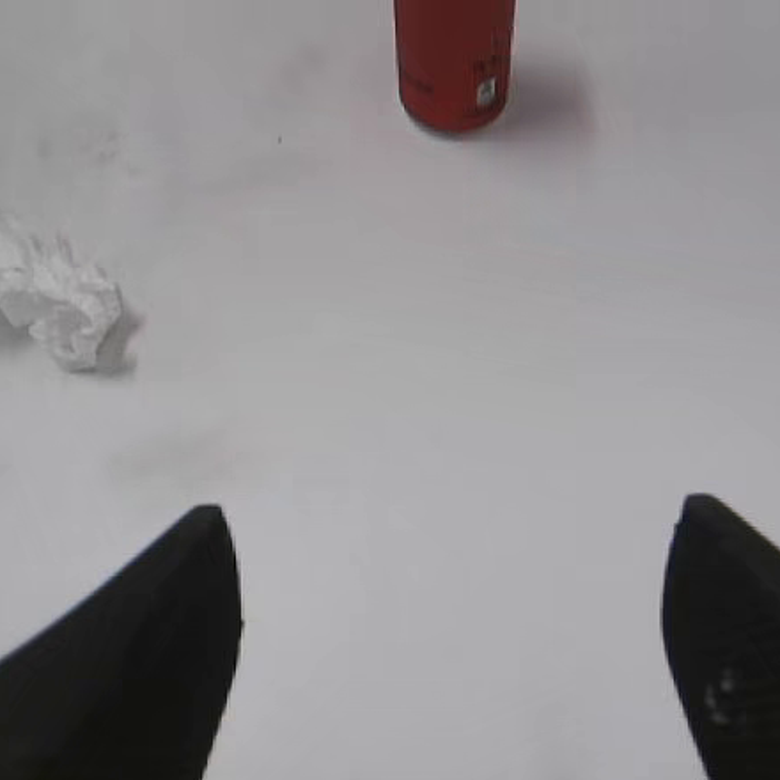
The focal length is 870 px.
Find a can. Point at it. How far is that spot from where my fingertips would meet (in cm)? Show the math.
Where the fingertips would meet: at (458, 574), depth ≈ 12.1 cm
Can: at (452, 41), depth ≈ 38.7 cm
Ahead = object depth - fingertip depth = 38.7 - 12.1 = 26.6 cm
Right of the fingertips ≈ -0.5 cm
Down from the fingertips ≈ -18.0 cm
Total distance = √(ahead² + right² + down²) = √(26.6² + (-0.5)² + (-18.0)²) = 32.1 cm
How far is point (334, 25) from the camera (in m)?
0.47
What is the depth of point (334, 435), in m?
0.36
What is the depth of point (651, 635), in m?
0.32
